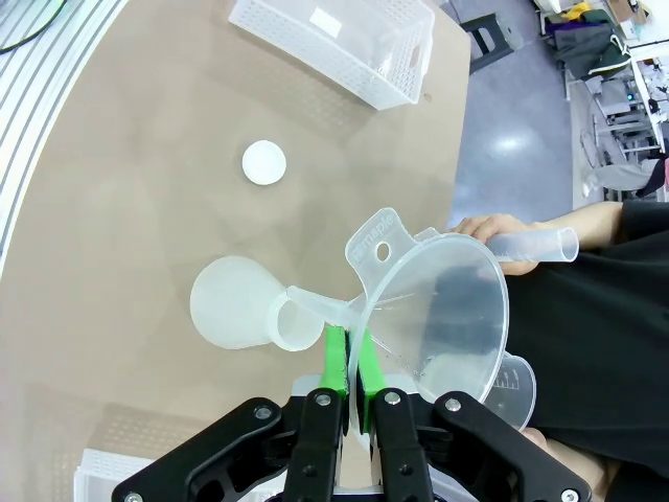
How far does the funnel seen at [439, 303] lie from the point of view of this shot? About 19 cm.
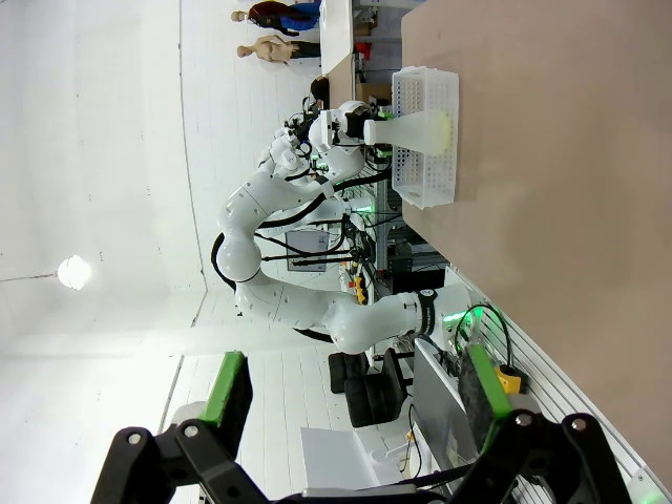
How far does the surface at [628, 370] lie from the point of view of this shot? About 33 cm.
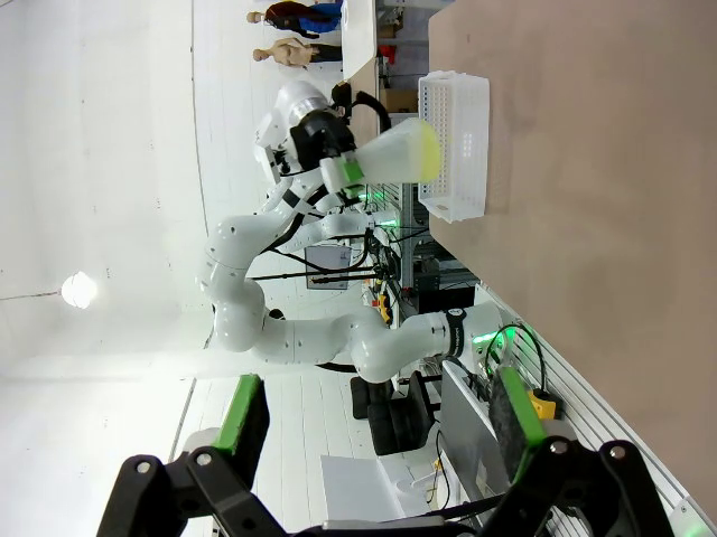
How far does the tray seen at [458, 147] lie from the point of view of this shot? About 70 cm.
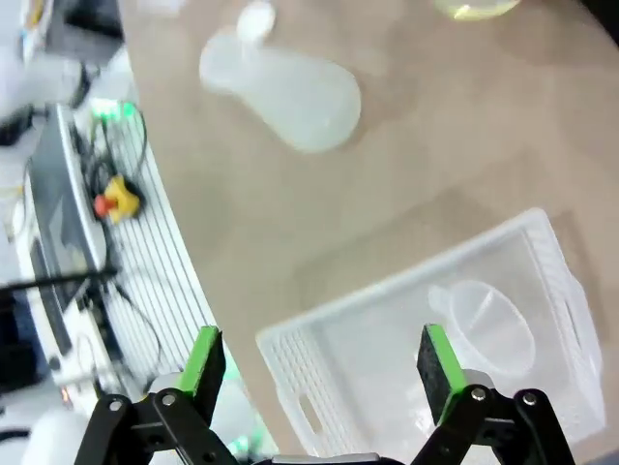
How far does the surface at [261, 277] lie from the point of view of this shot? About 43 cm.
